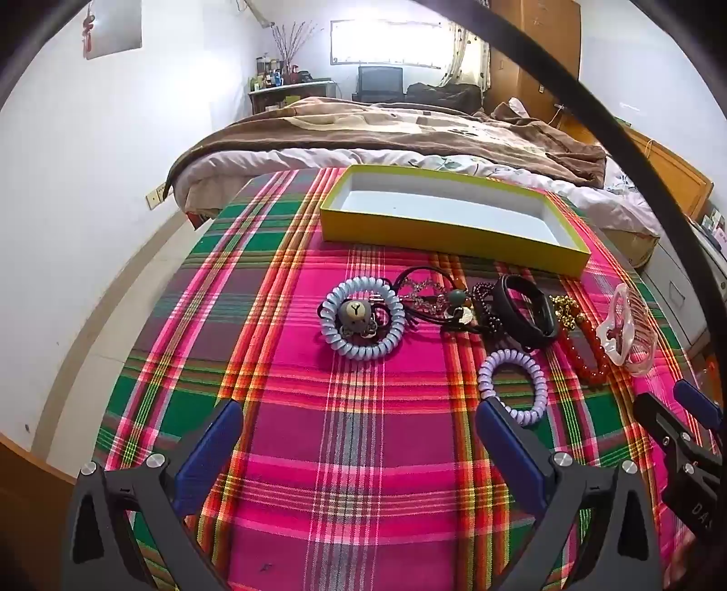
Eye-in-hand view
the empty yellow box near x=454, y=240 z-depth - 9.2in
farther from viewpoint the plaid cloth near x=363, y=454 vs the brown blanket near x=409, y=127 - The brown blanket
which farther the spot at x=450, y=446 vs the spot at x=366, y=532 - The spot at x=450, y=446
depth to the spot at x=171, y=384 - 6.1in
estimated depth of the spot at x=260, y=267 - 9.4in
